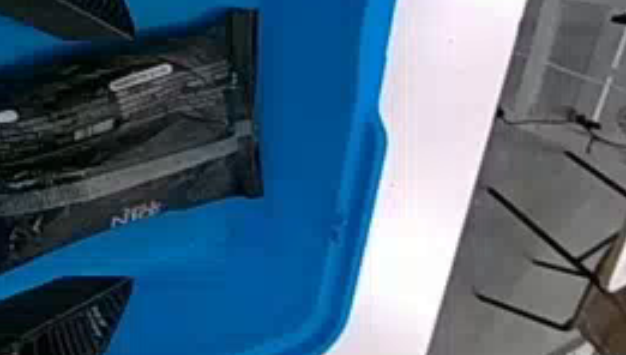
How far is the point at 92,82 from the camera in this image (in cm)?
18.6

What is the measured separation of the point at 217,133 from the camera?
227 millimetres

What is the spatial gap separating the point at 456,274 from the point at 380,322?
1.70 metres

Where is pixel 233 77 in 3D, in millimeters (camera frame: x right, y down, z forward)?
(-35, -45, 231)

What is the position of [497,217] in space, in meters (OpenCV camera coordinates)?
(0.714, 0.153, 2.014)

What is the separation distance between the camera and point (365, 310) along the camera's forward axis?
1.327 ft

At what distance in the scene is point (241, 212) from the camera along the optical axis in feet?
0.93

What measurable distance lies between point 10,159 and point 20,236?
0.03 meters

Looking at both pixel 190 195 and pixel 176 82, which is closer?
pixel 176 82

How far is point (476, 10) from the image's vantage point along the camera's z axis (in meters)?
0.33

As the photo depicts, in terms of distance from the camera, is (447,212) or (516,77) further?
(516,77)

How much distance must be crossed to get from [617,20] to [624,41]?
117.6 centimetres

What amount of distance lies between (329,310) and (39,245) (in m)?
0.13

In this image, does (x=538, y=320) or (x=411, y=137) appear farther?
(x=538, y=320)

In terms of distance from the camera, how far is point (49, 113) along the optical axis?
0.18m

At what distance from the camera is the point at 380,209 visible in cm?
36.0

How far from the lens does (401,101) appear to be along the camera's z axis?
0.33m

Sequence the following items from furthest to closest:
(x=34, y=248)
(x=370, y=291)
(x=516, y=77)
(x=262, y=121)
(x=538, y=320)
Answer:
(x=538, y=320) → (x=516, y=77) → (x=370, y=291) → (x=262, y=121) → (x=34, y=248)

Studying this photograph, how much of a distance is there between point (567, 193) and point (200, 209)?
2313 millimetres

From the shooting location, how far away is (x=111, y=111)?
0.628 feet

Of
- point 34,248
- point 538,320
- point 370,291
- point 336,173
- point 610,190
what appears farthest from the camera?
point 610,190

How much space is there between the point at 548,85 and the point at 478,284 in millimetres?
850

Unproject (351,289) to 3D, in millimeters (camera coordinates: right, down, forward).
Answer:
(18, 53, 249)
